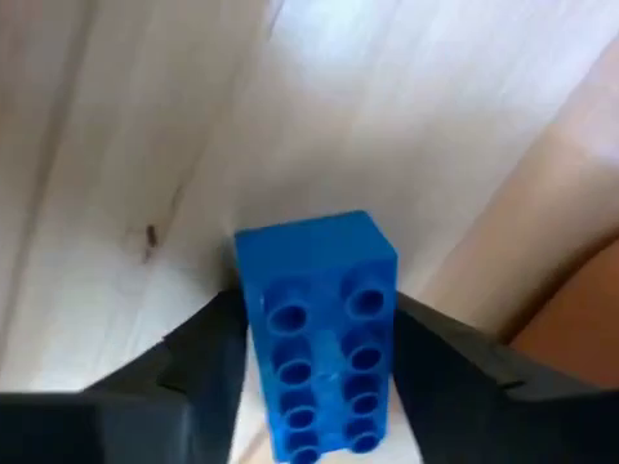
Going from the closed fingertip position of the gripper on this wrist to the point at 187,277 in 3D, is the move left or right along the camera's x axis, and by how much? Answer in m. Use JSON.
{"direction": "left", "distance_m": 0.030}

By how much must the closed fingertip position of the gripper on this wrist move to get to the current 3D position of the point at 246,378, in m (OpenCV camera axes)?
(-0.019, 0.022, 0.008)

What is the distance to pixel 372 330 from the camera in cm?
9.2

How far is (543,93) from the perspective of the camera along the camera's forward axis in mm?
96

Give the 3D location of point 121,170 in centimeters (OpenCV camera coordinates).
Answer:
(-3.7, -1.2, 8.0)

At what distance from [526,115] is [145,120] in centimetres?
8.2

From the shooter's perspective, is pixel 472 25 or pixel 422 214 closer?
pixel 472 25

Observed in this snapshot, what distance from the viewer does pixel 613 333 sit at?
0.110 metres

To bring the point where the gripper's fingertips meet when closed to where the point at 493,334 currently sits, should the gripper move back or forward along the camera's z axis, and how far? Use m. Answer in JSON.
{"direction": "forward", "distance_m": 0.025}

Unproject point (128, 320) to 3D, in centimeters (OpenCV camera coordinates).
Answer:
(-4.4, 2.1, 9.8)

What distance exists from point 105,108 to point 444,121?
6.9cm

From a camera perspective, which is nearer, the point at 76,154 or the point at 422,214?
the point at 76,154

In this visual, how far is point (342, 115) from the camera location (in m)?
0.086

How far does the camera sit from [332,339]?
0.294ft

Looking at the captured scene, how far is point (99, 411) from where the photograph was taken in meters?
0.036

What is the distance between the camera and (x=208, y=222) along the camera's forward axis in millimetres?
90

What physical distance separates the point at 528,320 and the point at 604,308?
2.4cm

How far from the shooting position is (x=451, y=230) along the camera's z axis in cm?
10.9

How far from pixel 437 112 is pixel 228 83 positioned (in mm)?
45

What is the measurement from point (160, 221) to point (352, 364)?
52 mm

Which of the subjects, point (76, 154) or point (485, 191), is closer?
point (76, 154)

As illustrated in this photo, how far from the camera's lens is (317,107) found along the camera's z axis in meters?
0.084

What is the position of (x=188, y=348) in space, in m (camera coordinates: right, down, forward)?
(-0.021, 0.020, 0.071)

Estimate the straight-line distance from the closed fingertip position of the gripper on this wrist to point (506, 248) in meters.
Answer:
0.054

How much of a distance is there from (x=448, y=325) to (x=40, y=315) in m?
0.089
